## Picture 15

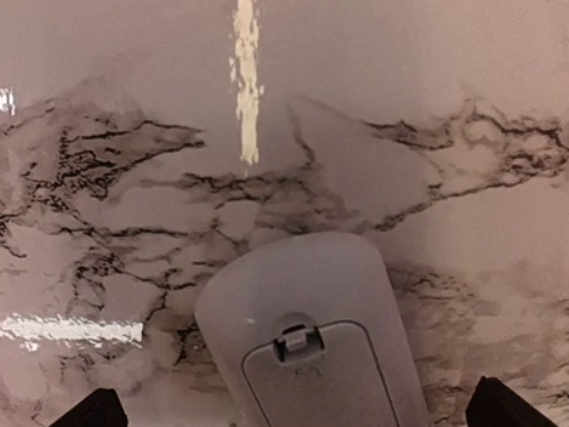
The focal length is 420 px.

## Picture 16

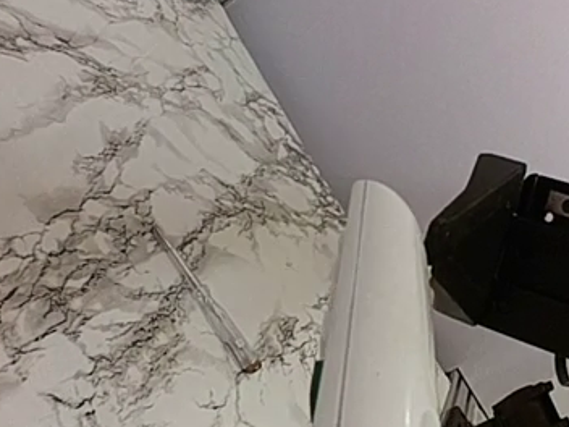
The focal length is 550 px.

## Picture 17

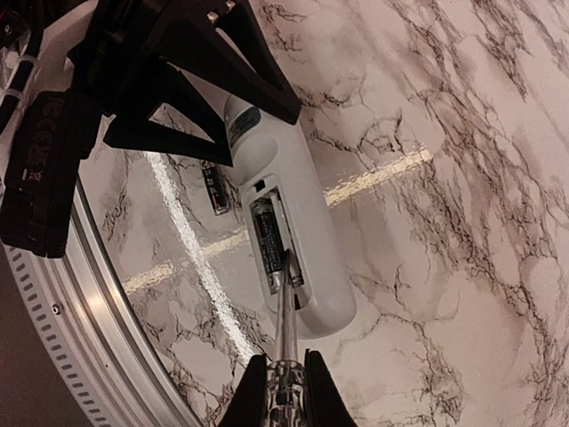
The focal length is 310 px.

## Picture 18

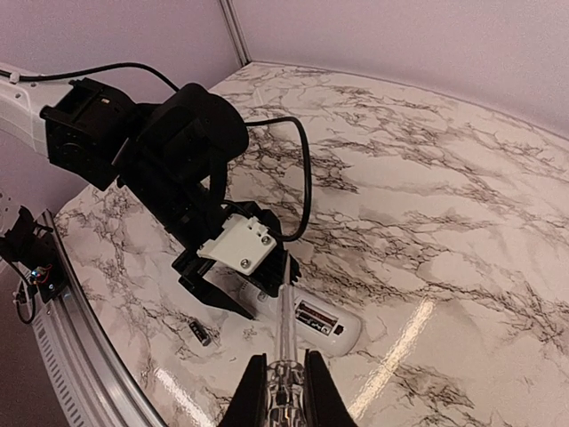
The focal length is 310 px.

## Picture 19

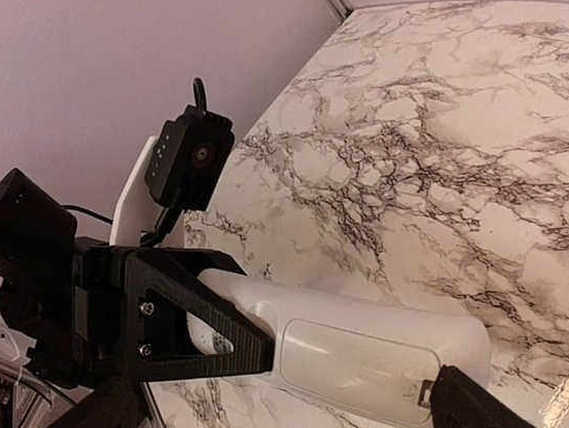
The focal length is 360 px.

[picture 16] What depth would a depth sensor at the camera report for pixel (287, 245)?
roughly 57.7 centimetres

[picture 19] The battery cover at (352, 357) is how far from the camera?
roughly 11.4 centimetres

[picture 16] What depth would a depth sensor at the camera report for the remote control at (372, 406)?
roughly 7.6 centimetres

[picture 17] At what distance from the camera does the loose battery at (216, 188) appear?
roughly 20.8 centimetres

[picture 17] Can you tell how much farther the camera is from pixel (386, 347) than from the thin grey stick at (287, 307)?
roughly 10.2 centimetres

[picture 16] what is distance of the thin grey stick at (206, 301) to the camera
roughly 40.8 centimetres

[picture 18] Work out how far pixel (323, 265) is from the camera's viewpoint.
roughly 36.0 centimetres

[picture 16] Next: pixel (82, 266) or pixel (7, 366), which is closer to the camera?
pixel (7, 366)

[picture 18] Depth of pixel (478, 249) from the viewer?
roughly 31.3 centimetres

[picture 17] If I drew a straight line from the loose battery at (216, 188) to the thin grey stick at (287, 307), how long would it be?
roughly 11.9 centimetres

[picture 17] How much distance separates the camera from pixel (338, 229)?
roughly 21.1 centimetres

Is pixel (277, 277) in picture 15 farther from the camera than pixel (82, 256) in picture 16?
no

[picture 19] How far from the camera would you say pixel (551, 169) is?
roughly 24.0 centimetres

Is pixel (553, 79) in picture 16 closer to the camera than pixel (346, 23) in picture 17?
no

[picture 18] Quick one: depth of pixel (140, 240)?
roughly 46.4 centimetres

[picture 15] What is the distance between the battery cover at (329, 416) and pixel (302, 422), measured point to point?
roughly 0.7 centimetres

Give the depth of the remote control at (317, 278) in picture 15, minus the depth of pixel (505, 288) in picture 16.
-11.1 centimetres

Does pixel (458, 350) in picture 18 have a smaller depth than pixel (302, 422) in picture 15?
no

